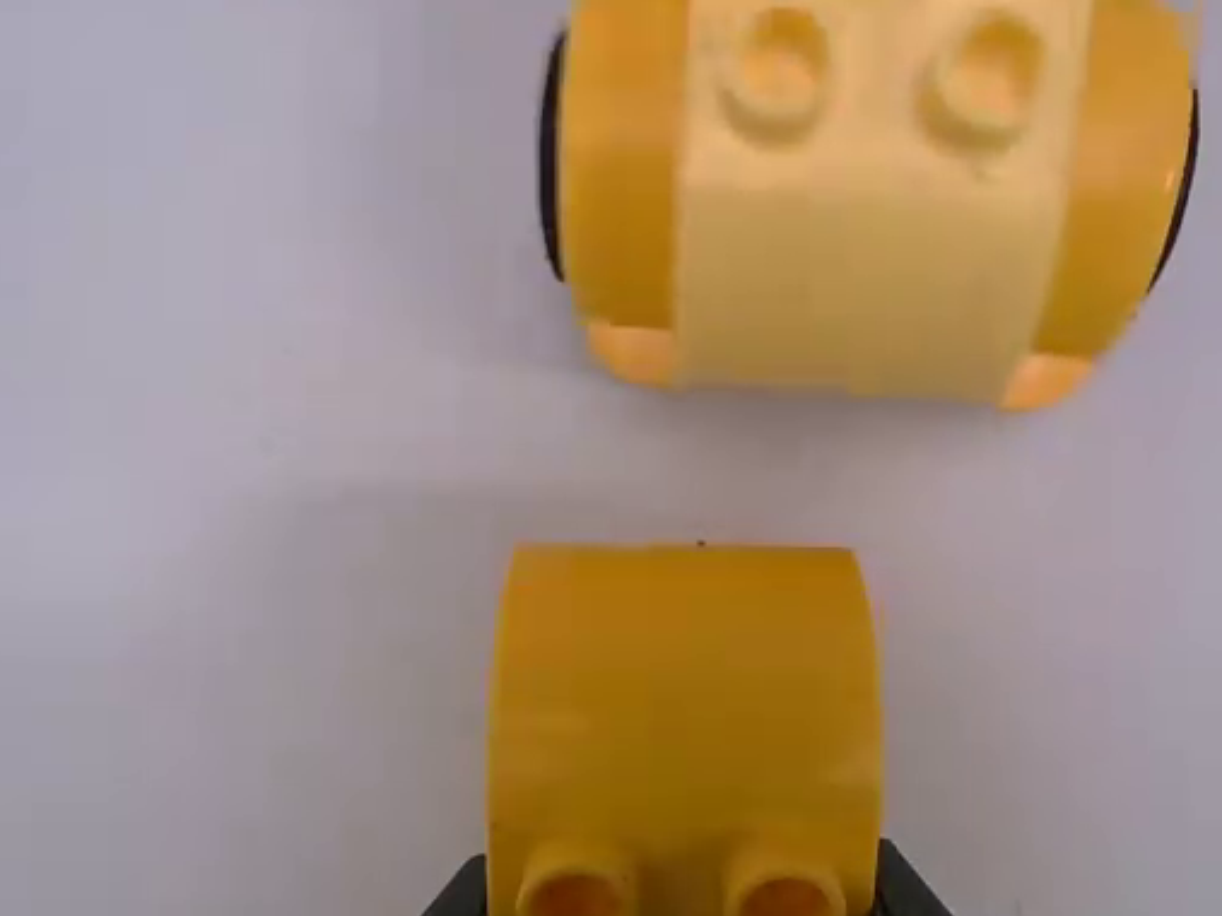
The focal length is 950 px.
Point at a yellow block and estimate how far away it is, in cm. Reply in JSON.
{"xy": [683, 738], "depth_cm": 7.9}
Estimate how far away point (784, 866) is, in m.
0.076
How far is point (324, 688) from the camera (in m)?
0.123
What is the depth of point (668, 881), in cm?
7.9
